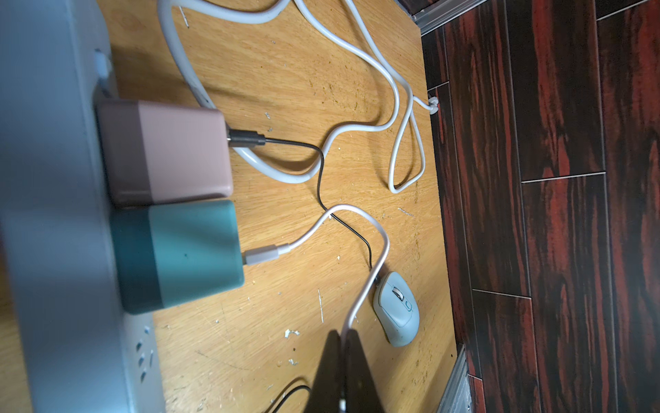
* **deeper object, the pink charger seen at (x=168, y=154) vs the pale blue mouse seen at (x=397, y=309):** the pale blue mouse
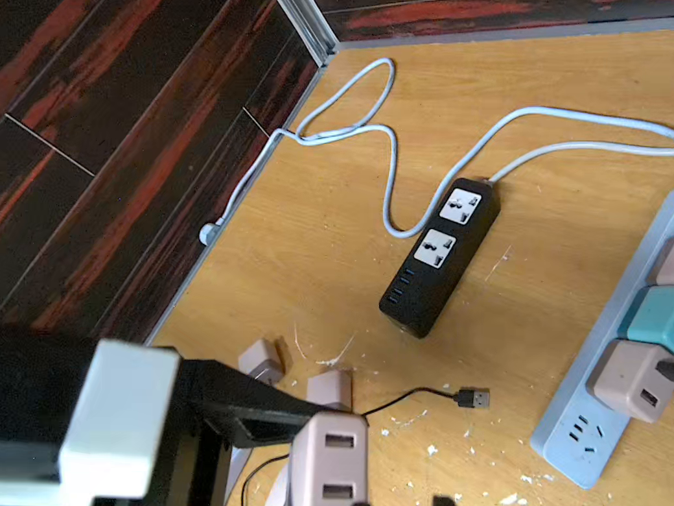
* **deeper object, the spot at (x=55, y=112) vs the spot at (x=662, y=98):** the spot at (x=55, y=112)
